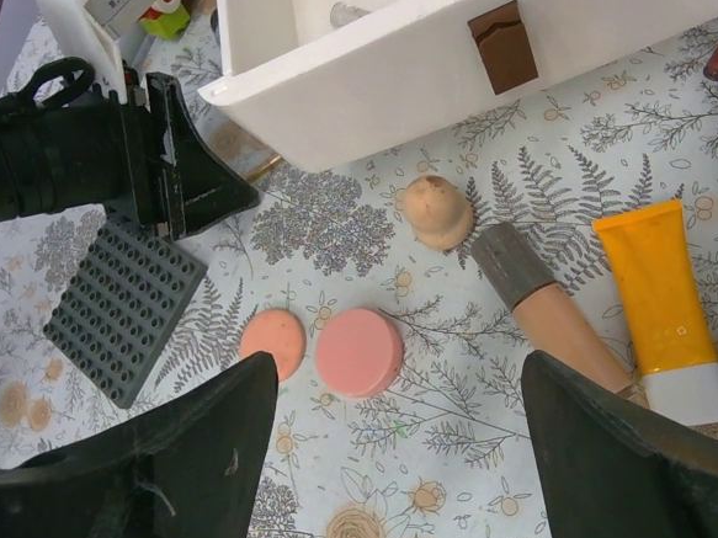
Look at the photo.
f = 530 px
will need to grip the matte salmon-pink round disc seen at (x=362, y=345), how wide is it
0.056 m.
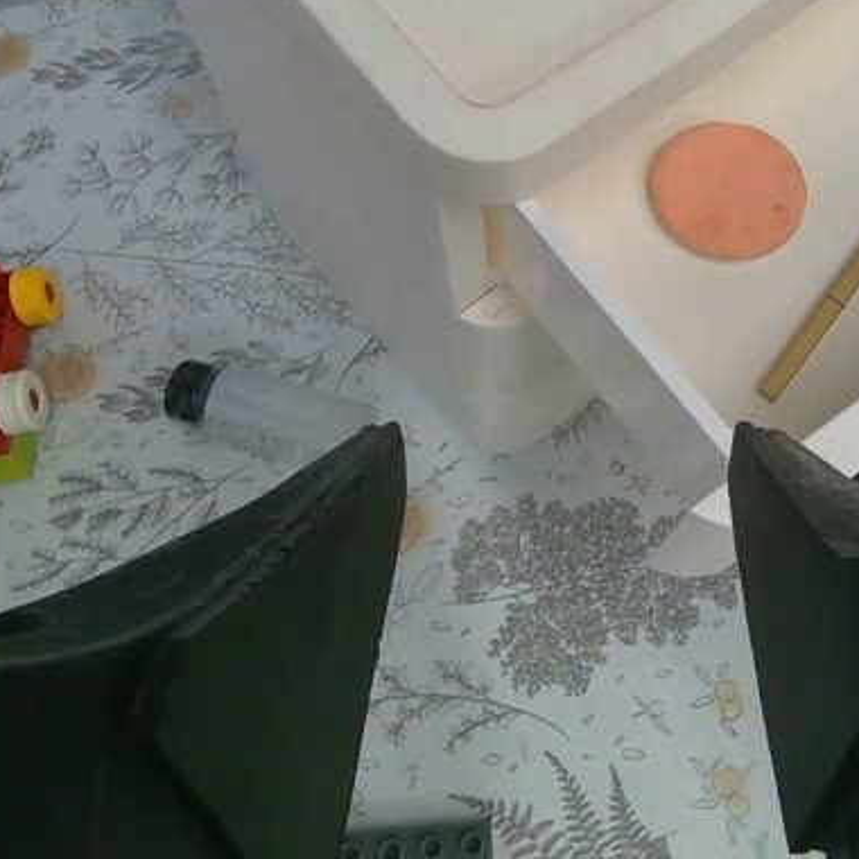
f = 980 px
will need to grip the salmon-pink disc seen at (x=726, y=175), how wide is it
0.055 m.
